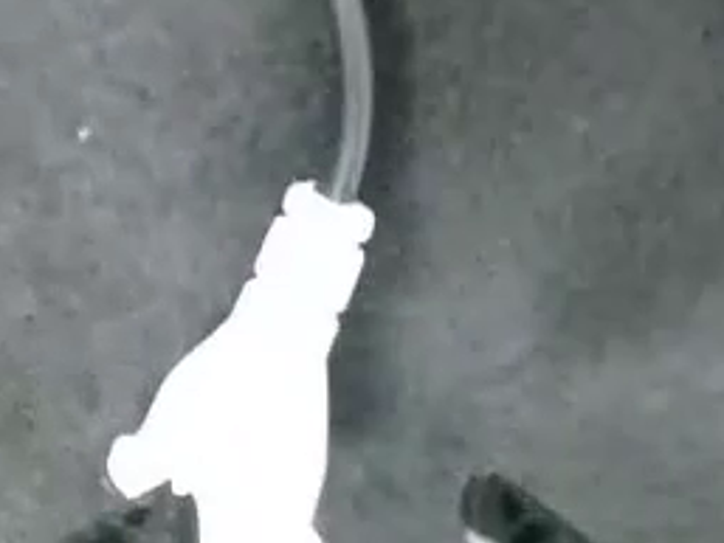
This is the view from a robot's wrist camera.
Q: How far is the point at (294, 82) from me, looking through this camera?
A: Approx. 5.0 inches.
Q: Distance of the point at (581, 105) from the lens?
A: Approx. 5.1 inches.
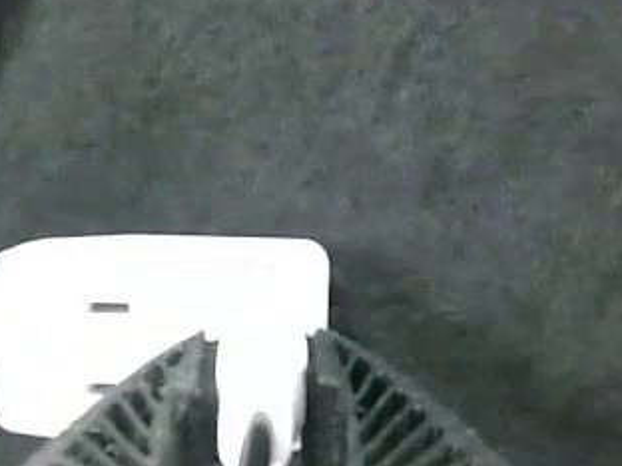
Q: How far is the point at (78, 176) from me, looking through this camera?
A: Approx. 6.3 inches.
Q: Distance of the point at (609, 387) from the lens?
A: Approx. 5.4 inches.
